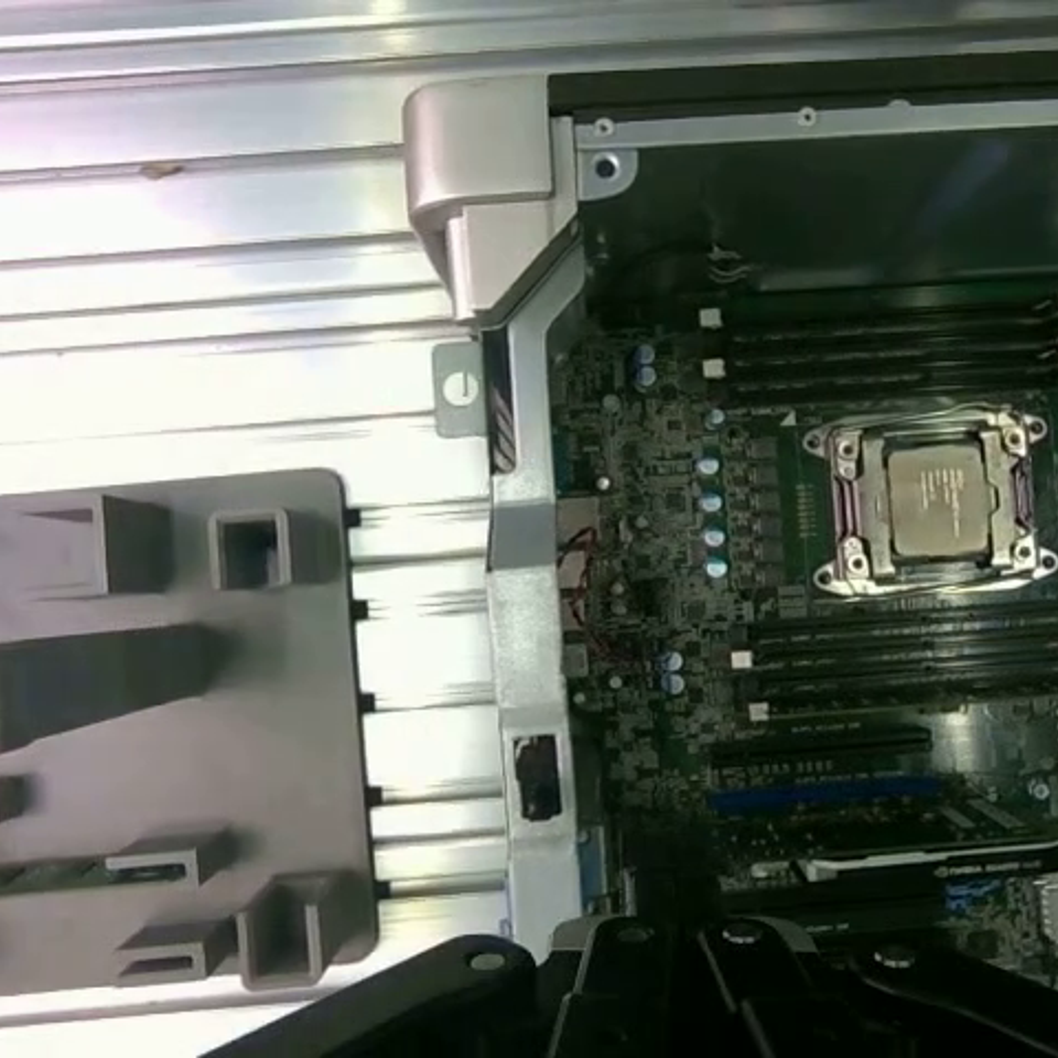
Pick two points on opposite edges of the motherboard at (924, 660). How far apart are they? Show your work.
Real span ≈ 26.4 cm
Edge pixels: (909, 291), (936, 931)
Span in the image = √((936 − 909)² + (931 − 291)²) = 641 px
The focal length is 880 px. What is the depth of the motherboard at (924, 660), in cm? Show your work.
Depth = focal length × real span ÷ span in the image = 880 × 26.4 ÷ 641 = 36.2 cm
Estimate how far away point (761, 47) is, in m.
0.382
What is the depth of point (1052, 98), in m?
0.215
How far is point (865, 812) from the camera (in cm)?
32.3
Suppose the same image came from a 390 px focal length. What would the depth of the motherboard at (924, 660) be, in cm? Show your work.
Depth = focal length × real span ÷ span in the image = 390 × 26.4 ÷ 641 = 16.1 cm
